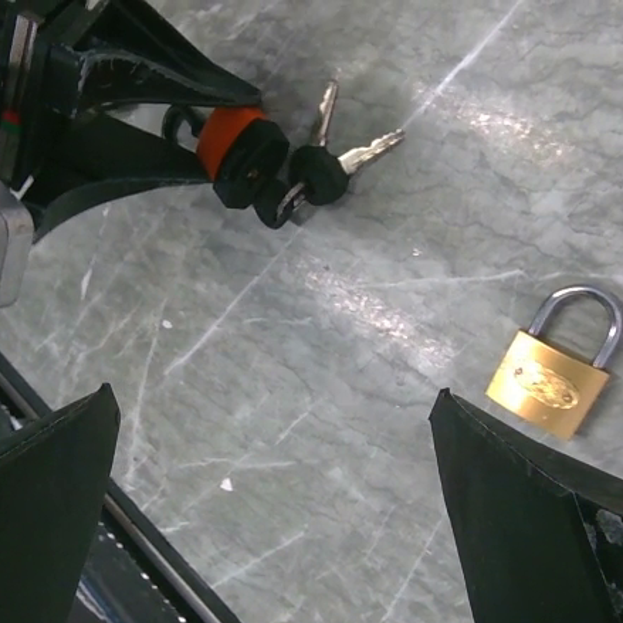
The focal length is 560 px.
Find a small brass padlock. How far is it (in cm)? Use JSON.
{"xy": [542, 383], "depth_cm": 21.8}
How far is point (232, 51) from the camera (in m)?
0.301
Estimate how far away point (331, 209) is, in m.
0.277
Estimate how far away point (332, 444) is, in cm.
29.1
